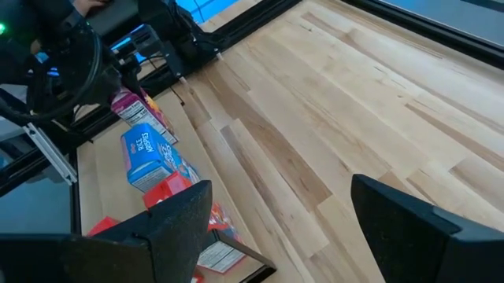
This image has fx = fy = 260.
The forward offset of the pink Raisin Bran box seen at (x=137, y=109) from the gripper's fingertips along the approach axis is 27.5 centimetres.
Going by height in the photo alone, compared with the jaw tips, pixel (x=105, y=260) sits lower.
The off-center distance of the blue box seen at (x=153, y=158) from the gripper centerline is 12.1 centimetres left.
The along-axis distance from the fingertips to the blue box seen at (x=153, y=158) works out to 15.0 centimetres.
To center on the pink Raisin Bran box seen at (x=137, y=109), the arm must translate left.
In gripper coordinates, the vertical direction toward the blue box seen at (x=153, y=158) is down.
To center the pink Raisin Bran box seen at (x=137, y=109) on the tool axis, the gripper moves 18.9 centimetres left and 3.2 centimetres down.
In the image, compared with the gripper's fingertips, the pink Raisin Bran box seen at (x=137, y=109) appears higher.
